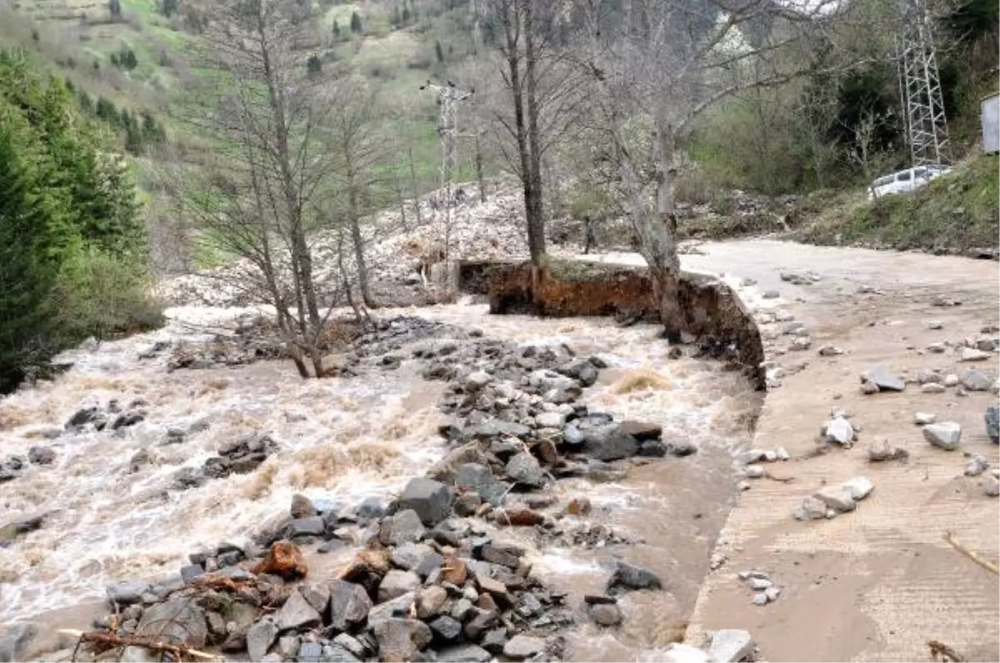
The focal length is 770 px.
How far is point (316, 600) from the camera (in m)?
5.426
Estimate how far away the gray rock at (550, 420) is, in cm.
949.2
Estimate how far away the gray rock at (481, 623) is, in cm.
509.0
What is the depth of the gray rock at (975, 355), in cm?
741.8
